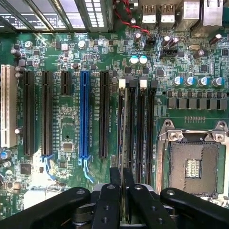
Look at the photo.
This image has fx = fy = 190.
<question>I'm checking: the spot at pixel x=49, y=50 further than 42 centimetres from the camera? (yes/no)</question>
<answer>no</answer>
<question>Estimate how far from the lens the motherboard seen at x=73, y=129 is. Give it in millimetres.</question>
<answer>about 202 millimetres</answer>
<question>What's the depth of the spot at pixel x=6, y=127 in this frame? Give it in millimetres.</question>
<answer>about 187 millimetres</answer>
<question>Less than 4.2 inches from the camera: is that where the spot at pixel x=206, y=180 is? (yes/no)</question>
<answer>no</answer>
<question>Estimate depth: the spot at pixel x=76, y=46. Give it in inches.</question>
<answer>about 7.9 inches</answer>
